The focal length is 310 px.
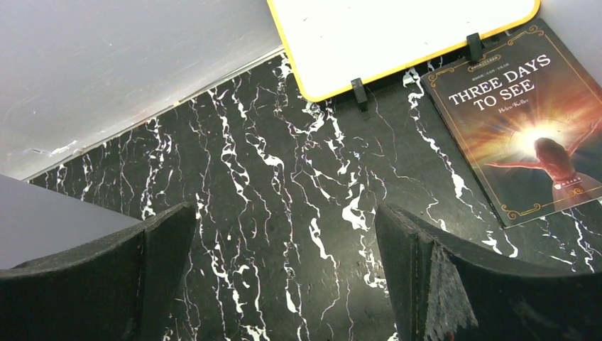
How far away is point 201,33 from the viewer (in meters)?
0.460

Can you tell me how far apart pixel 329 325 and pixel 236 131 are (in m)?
0.301

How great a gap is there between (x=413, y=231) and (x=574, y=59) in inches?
15.18

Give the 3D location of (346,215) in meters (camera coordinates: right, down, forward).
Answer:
(0.055, 0.052, 0.383)

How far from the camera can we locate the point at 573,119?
32.6cm

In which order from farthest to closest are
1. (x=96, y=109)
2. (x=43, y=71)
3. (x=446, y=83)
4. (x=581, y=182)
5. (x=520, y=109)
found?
1. (x=96, y=109)
2. (x=43, y=71)
3. (x=446, y=83)
4. (x=520, y=109)
5. (x=581, y=182)

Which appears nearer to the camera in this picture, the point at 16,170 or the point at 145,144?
the point at 145,144

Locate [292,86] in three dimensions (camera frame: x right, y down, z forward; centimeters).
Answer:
(-1.4, -13.3, 47.0)

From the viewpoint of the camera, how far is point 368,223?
372mm

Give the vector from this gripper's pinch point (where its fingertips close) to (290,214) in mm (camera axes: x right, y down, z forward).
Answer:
(-6, 37, 257)

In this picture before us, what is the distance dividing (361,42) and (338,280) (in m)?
0.297

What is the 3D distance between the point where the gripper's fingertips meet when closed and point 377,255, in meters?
0.242

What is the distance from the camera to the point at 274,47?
1.645 ft

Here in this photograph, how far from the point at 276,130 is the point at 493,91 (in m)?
0.282

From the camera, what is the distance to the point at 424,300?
95mm

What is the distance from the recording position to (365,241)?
366mm

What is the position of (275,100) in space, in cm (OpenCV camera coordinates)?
(-3.9, -11.2, 47.2)

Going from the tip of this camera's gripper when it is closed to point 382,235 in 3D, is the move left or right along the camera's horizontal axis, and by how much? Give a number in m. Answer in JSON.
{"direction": "right", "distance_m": 0.045}

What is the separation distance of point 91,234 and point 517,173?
1.644 feet

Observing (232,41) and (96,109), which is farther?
(96,109)

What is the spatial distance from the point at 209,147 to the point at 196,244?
149 mm

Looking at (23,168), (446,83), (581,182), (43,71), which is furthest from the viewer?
(23,168)

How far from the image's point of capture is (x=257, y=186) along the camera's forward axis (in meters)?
0.435

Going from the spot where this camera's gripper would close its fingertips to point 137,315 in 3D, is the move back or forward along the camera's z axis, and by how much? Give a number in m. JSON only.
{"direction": "back", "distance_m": 0.055}

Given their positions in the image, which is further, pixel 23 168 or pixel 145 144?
pixel 23 168

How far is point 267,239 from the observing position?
40.5 centimetres

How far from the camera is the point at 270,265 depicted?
0.393m
